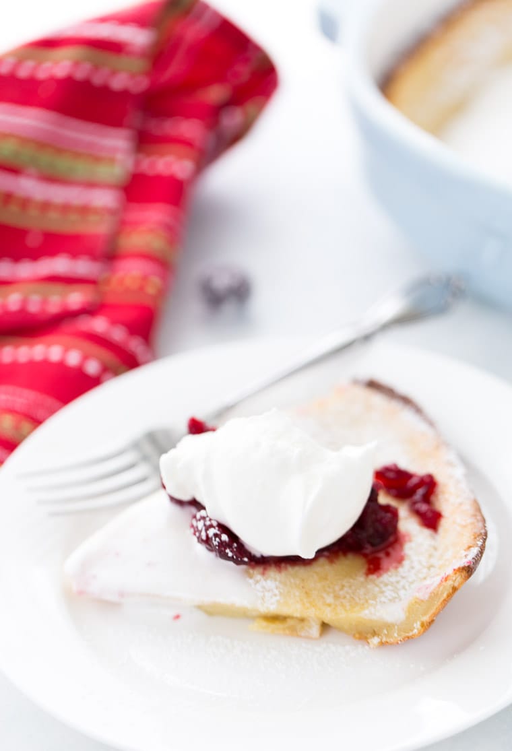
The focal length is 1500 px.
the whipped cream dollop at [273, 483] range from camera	436 mm
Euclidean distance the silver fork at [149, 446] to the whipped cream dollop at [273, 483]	74 mm
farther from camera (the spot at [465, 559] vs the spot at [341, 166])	The spot at [341, 166]
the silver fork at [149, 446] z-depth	497 mm
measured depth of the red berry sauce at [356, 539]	447 mm
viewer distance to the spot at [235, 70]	655 mm
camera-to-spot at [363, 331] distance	539 mm
